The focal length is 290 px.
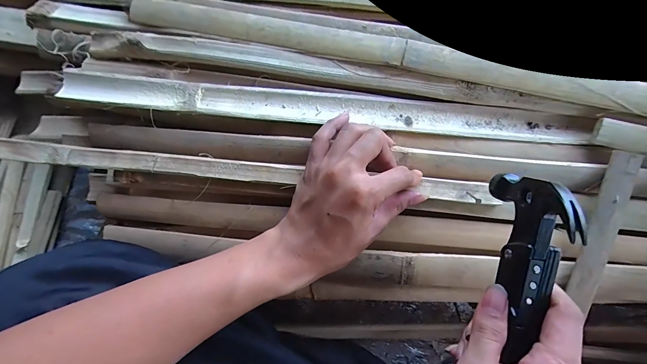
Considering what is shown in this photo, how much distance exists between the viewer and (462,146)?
280 millimetres

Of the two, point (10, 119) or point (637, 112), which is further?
point (10, 119)

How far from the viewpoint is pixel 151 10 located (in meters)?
0.317

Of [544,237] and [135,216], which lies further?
[135,216]

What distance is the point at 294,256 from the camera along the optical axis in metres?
0.231

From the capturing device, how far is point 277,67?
290 mm

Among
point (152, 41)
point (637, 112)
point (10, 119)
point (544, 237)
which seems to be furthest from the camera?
point (10, 119)

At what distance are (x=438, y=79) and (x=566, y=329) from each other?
214 mm

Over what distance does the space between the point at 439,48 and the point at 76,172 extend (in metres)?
0.533

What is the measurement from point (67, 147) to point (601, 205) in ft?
1.679

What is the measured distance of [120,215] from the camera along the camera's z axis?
1.037 ft

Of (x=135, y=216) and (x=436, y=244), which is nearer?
(x=436, y=244)

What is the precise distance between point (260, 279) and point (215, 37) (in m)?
0.252

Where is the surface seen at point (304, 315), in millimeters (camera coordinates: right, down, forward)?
(-25, 175, 383)

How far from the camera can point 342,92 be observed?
29.3 centimetres

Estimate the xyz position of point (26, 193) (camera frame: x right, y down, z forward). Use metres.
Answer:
(-0.445, 0.018, 0.438)

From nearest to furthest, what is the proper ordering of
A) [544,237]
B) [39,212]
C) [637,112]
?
[544,237] < [637,112] < [39,212]

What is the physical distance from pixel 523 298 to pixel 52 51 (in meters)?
0.498

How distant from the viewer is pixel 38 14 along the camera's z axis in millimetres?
332

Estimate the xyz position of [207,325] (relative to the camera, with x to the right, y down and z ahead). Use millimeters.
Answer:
(-88, 108, 221)

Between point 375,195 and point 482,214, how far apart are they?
0.123 metres

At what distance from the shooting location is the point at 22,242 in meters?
0.413

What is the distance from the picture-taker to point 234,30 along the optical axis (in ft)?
0.970
